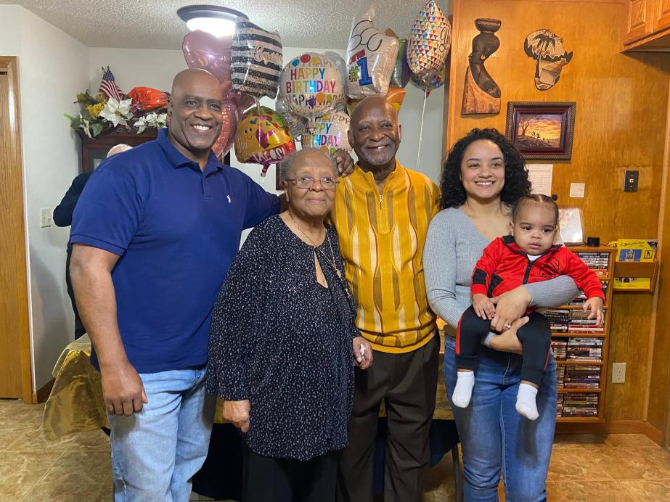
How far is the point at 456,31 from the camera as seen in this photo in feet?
9.03

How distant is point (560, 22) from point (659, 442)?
2.47m

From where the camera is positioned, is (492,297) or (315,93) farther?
(315,93)

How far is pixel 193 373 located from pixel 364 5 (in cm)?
170

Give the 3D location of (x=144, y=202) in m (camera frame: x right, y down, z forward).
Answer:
(-0.51, -0.13, 1.35)

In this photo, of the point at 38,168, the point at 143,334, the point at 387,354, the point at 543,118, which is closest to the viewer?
the point at 143,334

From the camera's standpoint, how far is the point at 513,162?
64.8 inches

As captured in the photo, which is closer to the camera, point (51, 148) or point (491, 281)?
point (491, 281)

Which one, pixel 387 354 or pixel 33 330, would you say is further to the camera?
pixel 33 330

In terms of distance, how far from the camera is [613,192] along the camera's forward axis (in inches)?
115

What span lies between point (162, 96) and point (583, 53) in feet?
9.22

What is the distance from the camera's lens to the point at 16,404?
336cm

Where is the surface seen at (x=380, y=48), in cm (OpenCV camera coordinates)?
(19, -84, 207)

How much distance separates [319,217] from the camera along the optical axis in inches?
62.0

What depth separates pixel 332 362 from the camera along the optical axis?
1.47m

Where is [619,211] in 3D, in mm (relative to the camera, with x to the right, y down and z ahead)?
(1662, -231, 2930)

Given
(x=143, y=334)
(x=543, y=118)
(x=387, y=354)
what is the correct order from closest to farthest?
1. (x=143, y=334)
2. (x=387, y=354)
3. (x=543, y=118)

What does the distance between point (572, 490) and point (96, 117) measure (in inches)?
149

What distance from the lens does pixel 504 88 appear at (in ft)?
9.28

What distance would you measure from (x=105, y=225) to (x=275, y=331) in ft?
1.71

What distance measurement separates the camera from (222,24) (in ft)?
10.3

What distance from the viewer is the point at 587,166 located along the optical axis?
2.90 m

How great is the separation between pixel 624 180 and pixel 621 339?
0.95 meters
